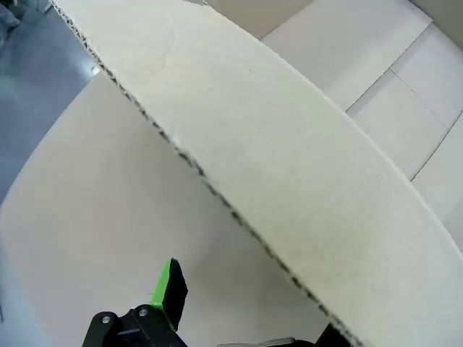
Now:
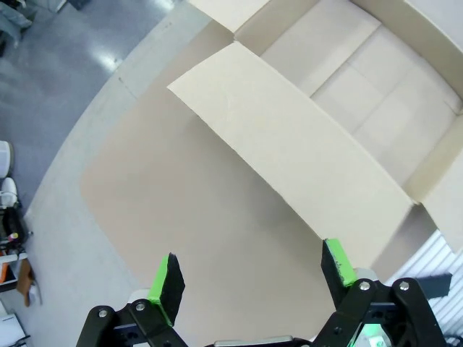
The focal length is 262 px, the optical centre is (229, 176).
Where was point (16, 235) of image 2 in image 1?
out of view
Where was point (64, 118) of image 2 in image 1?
[35, 127]
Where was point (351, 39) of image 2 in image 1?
[395, 36]
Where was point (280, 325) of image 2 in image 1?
out of view
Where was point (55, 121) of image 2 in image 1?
[26, 130]
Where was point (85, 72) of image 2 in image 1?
[61, 79]
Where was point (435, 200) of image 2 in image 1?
out of view
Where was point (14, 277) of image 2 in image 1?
out of view
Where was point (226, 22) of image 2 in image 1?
out of view
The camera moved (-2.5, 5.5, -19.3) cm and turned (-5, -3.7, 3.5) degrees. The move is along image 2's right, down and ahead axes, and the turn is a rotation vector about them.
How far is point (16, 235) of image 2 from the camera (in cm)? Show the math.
Same point in image 1: out of view, so can't triangulate
Depth ≈ 175.5 cm
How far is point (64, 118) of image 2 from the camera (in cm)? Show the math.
Same point in image 1: (35, 127)
Lens distortion: too large to triangulate
Depth ≈ 178.6 cm
